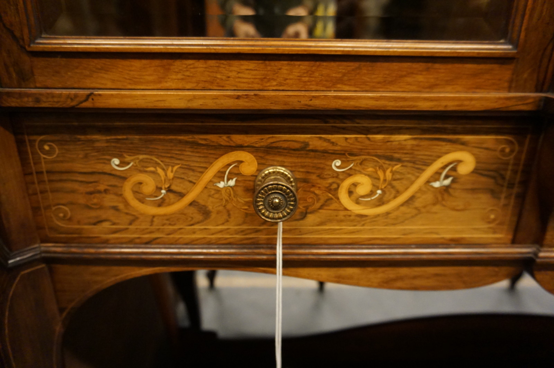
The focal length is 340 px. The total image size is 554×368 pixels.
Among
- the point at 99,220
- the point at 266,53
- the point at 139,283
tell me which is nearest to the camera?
the point at 266,53

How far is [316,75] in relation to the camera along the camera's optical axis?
35 centimetres

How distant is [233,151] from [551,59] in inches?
13.0

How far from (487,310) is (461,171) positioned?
2.08 ft

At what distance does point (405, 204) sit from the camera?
0.39 m

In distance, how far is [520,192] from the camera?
390mm

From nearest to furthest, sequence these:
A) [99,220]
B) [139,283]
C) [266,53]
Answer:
[266,53], [99,220], [139,283]

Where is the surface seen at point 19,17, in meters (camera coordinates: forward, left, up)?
(0.33, 0.25, 0.16)

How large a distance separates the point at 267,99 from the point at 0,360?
0.42 metres

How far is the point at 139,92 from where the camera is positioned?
336 mm

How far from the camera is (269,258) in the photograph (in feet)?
1.34

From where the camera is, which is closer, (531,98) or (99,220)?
(531,98)

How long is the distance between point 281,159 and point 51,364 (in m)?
0.39

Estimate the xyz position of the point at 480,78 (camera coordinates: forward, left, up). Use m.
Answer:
(0.35, -0.21, 0.11)

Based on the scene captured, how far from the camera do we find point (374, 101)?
34 cm

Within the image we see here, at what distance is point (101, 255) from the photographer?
15.9 inches

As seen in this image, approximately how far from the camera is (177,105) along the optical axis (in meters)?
0.34

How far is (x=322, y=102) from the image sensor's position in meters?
0.34

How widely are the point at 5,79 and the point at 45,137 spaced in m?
0.06

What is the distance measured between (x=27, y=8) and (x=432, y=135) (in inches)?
16.7

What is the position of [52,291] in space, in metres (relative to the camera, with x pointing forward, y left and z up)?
(0.43, 0.28, -0.13)

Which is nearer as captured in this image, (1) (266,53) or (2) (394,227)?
(1) (266,53)
